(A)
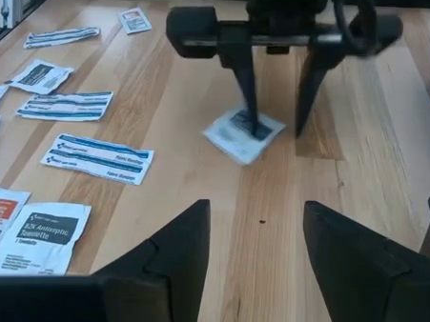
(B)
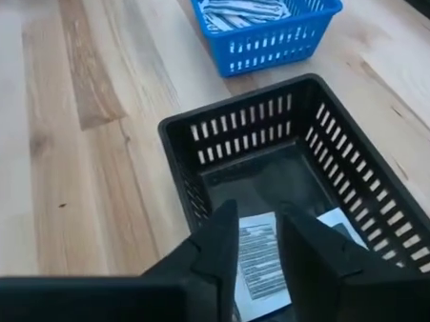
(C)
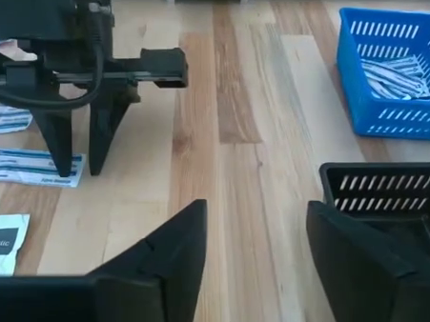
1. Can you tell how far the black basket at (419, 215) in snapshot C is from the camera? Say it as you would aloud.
Twenty-four centimetres
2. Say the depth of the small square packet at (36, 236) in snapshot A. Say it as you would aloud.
Twenty-two centimetres
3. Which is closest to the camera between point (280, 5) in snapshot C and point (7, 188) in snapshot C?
Point (7, 188) in snapshot C
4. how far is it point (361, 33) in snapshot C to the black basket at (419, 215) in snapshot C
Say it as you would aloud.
Twenty-two centimetres
